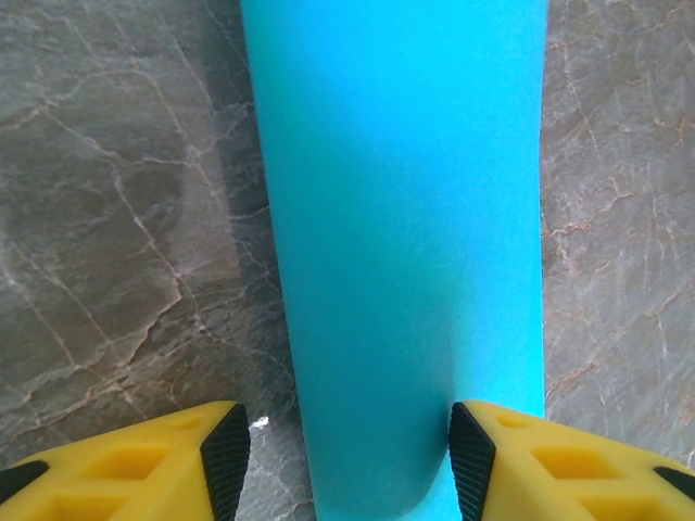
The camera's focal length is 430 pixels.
depth of point <599, 73>
A. 133 mm B. 280 mm
A. 133 mm
Checking: how far is point <579, 373> from my camera right now?
A. 80 mm B. 155 mm
B. 155 mm
What is the distance between the camera and point <608, 217>?
A. 480 mm B. 148 mm C. 266 mm
B. 148 mm
What's the distance from my viewpoint to point <51, 231>?
A. 34 mm B. 153 mm C. 72 mm D. 16 mm
C. 72 mm
Length of the straight line joining point <51, 231> and point <551, 237>?
A. 14 mm B. 62 mm C. 30 mm D. 131 mm
D. 131 mm
Of the two, point <616, 249> and point <349, 410>, which is closest to the camera?
A. point <349, 410> B. point <616, 249>
A. point <349, 410>
how far away is point <551, 237> from the camera in this shot
A. 134 mm B. 293 mm
A. 134 mm
